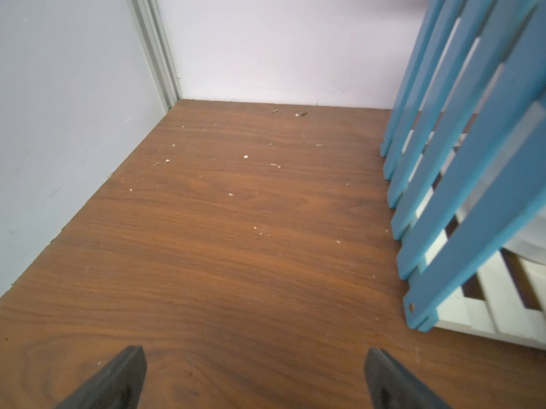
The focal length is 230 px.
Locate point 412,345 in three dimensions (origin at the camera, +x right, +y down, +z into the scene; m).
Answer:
(0.097, 0.094, 0.169)

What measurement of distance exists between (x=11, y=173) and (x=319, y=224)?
308 millimetres

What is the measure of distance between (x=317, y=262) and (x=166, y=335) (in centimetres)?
13.3

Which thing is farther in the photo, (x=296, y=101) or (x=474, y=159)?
(x=296, y=101)

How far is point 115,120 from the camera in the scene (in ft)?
1.020

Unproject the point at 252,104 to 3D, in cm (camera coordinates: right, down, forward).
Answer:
(-4.1, -17.6, 43.7)

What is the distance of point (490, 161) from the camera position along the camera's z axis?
12.4cm

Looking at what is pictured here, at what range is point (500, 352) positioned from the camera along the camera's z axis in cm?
17.0

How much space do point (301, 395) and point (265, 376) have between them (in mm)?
25

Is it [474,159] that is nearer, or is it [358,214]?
[474,159]

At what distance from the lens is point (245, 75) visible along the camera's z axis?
1.313 ft

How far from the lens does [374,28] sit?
332 millimetres

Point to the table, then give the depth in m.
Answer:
[244, 248], 0.216 m

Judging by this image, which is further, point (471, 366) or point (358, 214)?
point (358, 214)

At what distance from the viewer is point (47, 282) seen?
0.625 feet

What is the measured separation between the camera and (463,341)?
17.4 centimetres

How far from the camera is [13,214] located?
0.202m

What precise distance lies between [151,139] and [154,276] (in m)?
0.246
